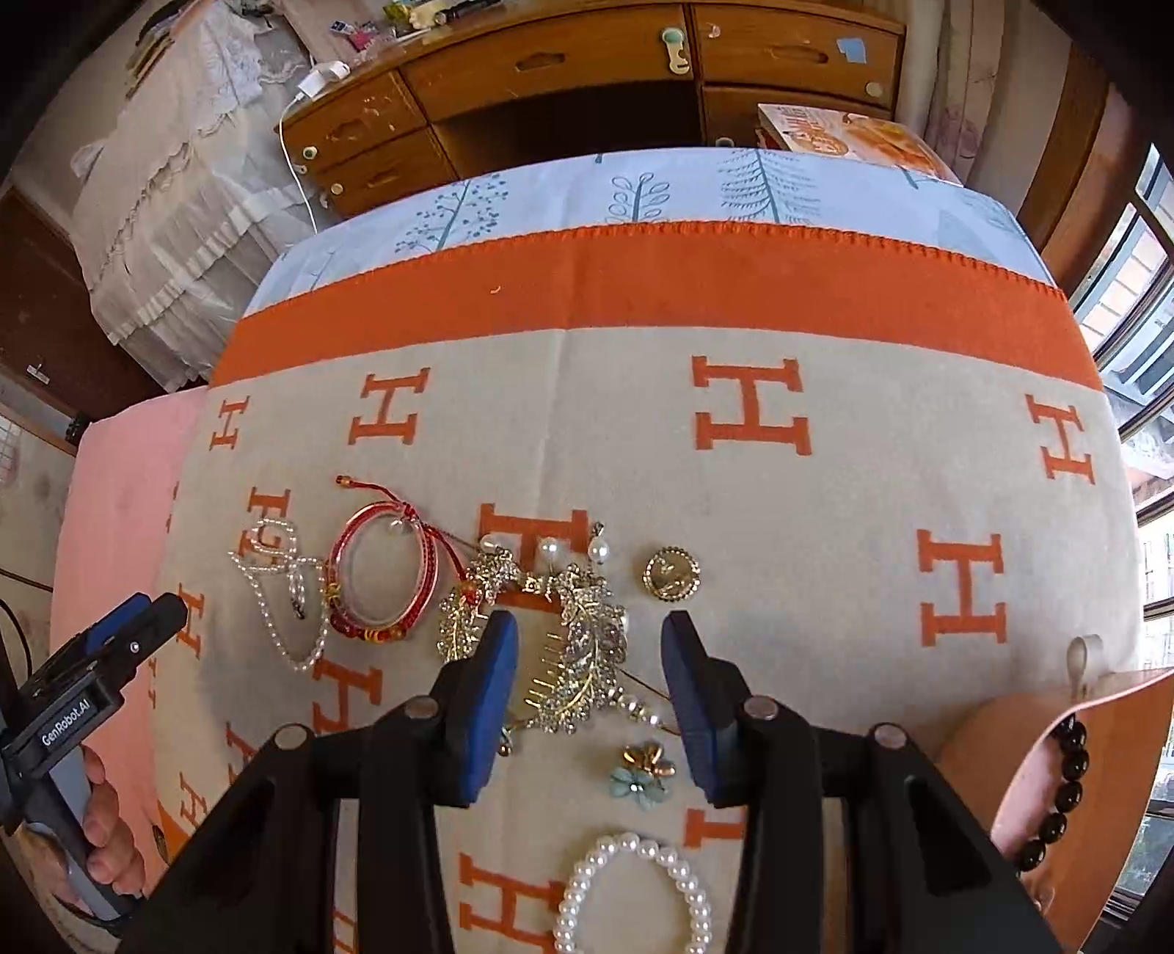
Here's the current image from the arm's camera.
1. Is the gold round brooch less than 0.3in in width? Return a boolean.
false
2. Imagine sliding the gold crystal leaf hair comb at (580, 654) to where the gold round brooch at (672, 574) is: how far left/right, up/down and forward/back does it go, by the camera's axes? Use inches. Count left and down and forward as positive.
[-1.3, -1.1, 0.2]
